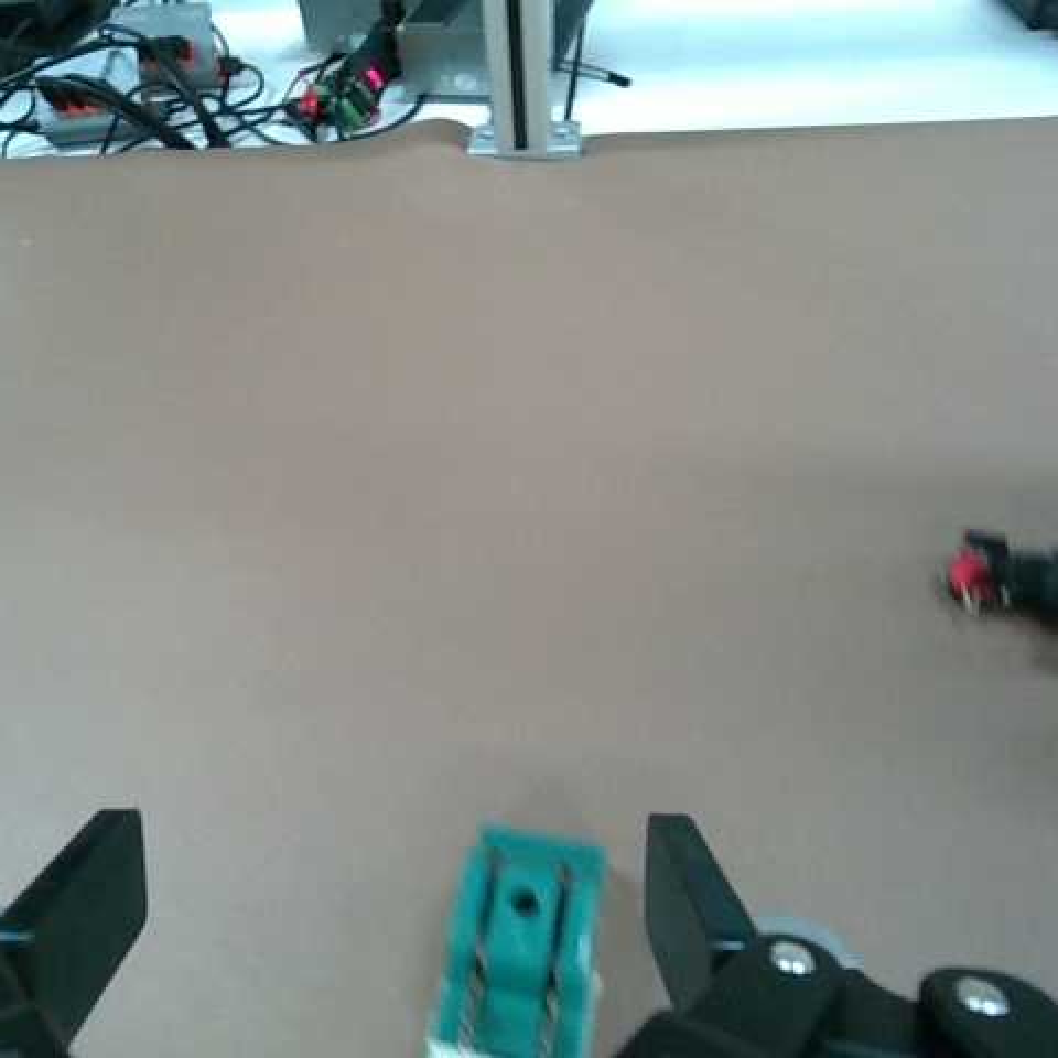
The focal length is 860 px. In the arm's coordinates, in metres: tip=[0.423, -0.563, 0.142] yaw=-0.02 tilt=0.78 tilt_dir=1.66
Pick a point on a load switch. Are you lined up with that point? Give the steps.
Load switch: at (519, 937)
Going straight down, the gripper lands at: (457, 987)
Gap right in the picture ≈ 0.020 m
Gap up in the picture ≈ 0.009 m
Picture right, in the arm's axes = (cos(yaw), sin(yaw)) = (cos(-0.02), sin(-0.02)) = (1.000, -0.020)
Picture up, in the arm's axes = (-sin(yaw), cos(yaw)) = (0.020, 1.000)
Move = gap right × picture right + gap up × picture up = 0.020 × (1.000, -0.020) + 0.009 × (0.020, 1.000) = (0.020, 0.009) m
New position = tip + move = (0.423, -0.563) + (0.020, 0.009) = (0.443, -0.554) m
Length of the move = √(0.020² + 0.009²) = 0.022 m
Lined up (within 0.02 m)? 0.022 ≥ 0.02, so no
